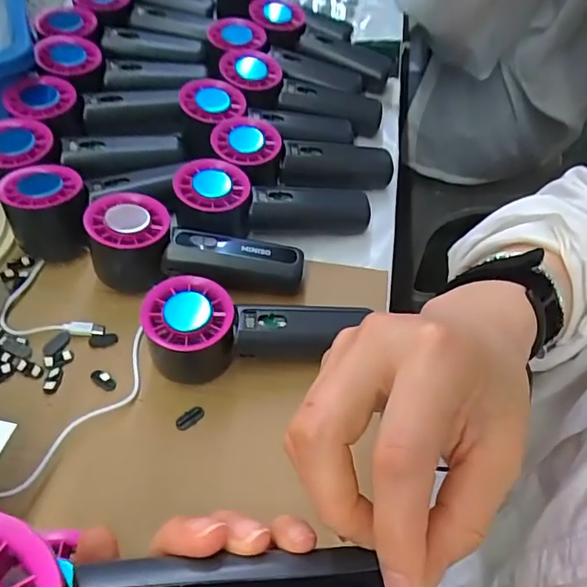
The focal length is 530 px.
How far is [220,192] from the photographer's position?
1.342 feet

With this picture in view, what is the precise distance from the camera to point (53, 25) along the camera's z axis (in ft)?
1.745

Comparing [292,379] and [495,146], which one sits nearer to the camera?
[292,379]

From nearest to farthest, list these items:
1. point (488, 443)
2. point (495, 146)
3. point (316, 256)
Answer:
1. point (488, 443)
2. point (316, 256)
3. point (495, 146)

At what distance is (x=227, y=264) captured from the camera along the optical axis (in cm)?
39.5

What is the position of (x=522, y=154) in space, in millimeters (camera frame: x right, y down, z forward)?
(344, -208, 784)

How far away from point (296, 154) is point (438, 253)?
63.6 cm

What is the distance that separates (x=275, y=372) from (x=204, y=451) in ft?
0.224

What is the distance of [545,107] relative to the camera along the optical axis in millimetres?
709

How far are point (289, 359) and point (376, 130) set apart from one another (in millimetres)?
277

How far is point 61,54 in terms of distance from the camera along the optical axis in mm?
497

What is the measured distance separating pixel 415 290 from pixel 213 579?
3.373 feet

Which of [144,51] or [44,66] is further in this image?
[144,51]

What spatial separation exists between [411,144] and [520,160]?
16.7cm

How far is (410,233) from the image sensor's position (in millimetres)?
1013

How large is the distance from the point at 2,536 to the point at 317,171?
381 millimetres

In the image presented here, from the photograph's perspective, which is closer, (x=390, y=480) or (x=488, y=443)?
(x=390, y=480)

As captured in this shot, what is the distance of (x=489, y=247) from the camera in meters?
0.310

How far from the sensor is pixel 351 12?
662 mm

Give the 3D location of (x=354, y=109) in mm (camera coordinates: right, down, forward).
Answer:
(60, -177, 517)

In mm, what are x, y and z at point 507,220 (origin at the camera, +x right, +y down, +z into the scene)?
(128, -43, 309)

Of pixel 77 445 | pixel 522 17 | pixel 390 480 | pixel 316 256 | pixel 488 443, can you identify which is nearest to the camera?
pixel 390 480

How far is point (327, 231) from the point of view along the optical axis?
45.7cm
